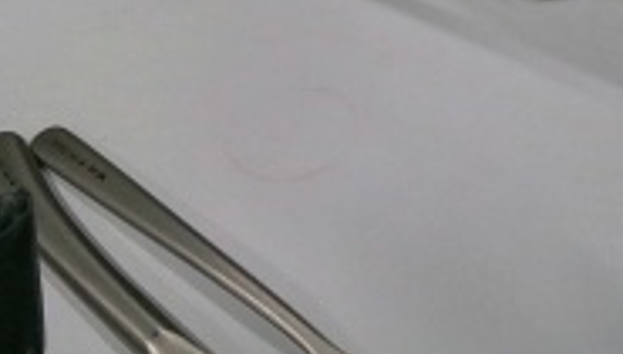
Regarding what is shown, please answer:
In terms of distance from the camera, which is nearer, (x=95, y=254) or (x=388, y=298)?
(x=388, y=298)

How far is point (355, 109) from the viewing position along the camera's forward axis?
22.0 cm

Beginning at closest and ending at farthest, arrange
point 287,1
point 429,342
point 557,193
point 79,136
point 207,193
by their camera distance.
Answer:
point 429,342 → point 557,193 → point 207,193 → point 79,136 → point 287,1

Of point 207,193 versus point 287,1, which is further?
point 287,1

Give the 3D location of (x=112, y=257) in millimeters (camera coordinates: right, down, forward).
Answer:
(-53, 21, 196)

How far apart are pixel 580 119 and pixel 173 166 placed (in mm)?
116

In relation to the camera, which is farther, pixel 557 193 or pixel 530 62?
pixel 530 62

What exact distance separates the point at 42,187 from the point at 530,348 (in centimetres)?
14.2

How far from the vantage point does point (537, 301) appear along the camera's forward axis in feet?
0.543

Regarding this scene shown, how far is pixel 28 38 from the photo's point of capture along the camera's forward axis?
0.277 m

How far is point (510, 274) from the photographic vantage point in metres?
0.171

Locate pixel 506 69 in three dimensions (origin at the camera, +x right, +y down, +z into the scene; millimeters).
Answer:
(59, -33, 220)

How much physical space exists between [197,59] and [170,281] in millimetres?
92

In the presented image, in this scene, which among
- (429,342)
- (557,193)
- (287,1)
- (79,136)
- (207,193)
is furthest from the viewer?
(287,1)

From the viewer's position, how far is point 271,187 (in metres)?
0.203

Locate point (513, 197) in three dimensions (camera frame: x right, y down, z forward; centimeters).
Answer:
(5.1, 0.5, 18.6)

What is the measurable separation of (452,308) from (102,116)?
0.132 m

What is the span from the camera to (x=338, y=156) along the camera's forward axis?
207mm

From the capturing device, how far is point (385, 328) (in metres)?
0.167

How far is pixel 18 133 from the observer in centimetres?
23.9

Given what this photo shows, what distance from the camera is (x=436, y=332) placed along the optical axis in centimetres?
16.5

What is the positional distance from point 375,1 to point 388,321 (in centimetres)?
12.9

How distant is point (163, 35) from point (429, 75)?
100 mm
